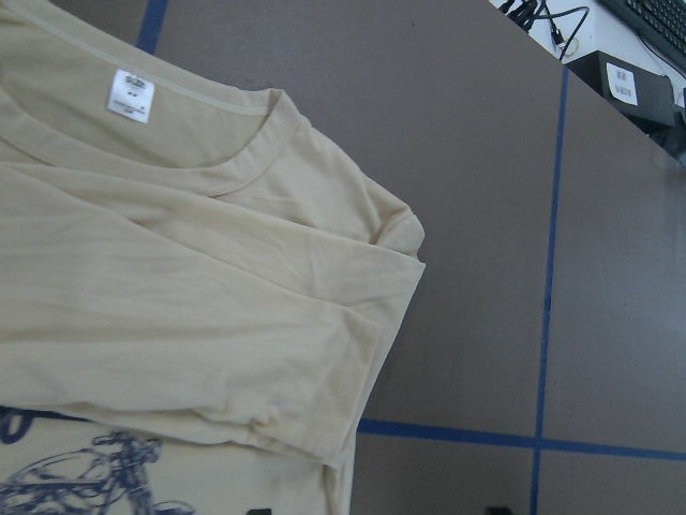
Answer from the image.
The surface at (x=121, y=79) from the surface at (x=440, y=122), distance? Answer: approximately 250 millimeters
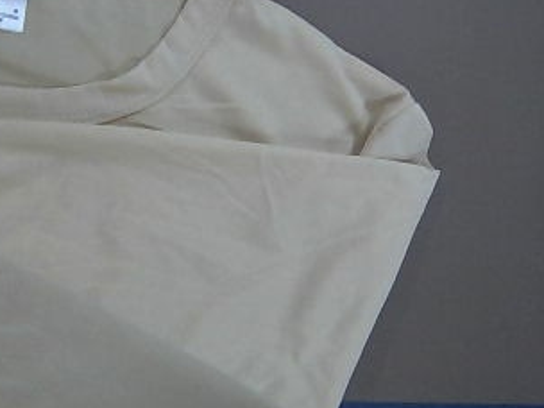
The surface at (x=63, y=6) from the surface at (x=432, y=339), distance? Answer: approximately 245 millimeters
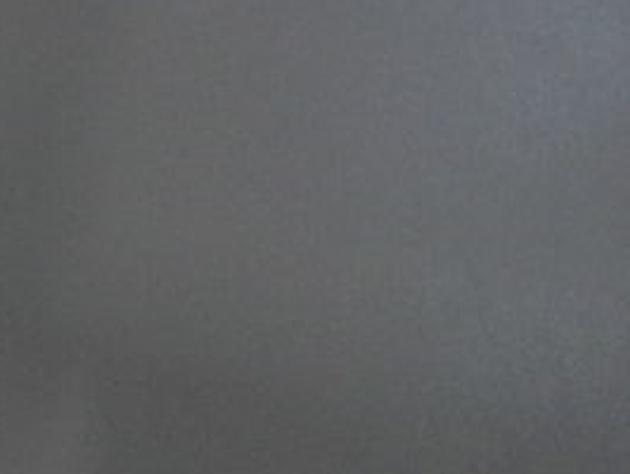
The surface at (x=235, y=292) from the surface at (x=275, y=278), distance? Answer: approximately 12 millimeters
